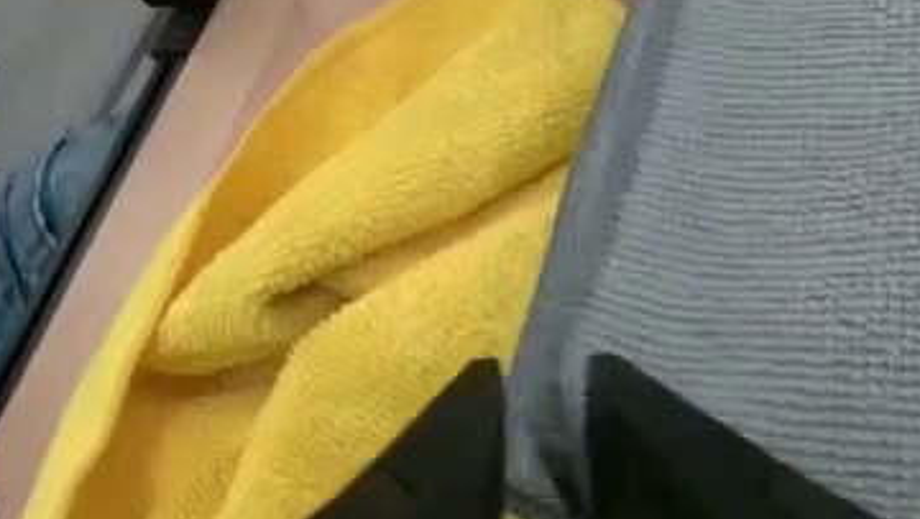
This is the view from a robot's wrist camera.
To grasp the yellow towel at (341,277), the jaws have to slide left.
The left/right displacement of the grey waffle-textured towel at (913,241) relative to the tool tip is 5 centimeters right.
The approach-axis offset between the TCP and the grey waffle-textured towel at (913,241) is 1 centimeter.
